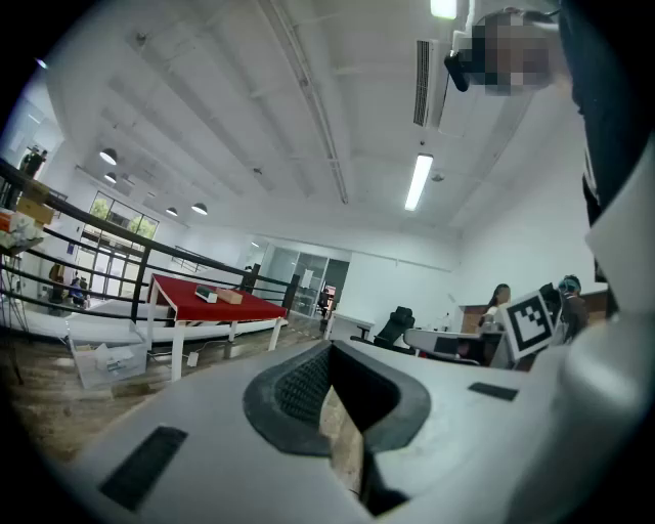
Estimate how far from the lens the red table at <210, 303> is. Roughly is fine. Tell me briefly. Approximately 3 feet.
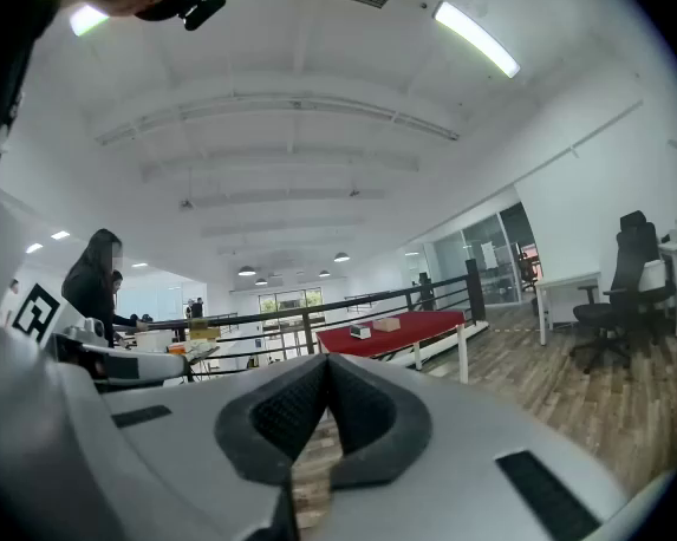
Estimate how far from the lens the surface at <353, 163> is. Roughly is fine. Tell me briefly. Approximately 10 feet.
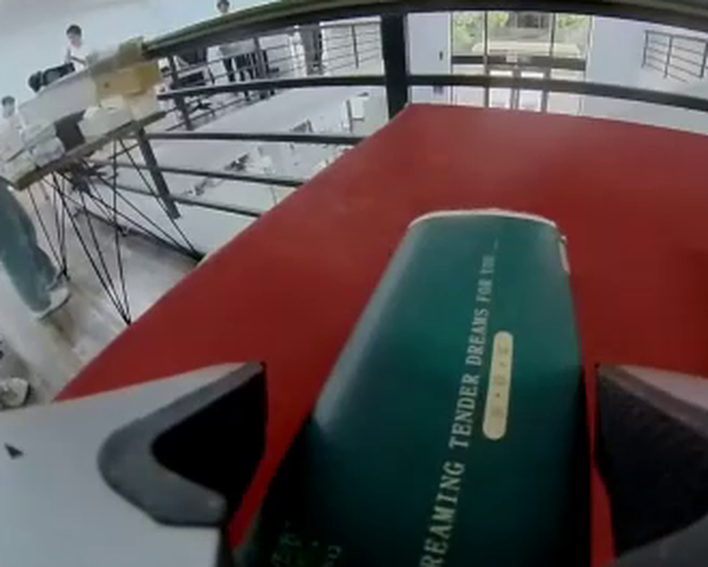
Estimate how far from the lens the railing at <395, 56> is. Roughly is fine. Tell me briefly. Approximately 2 feet.
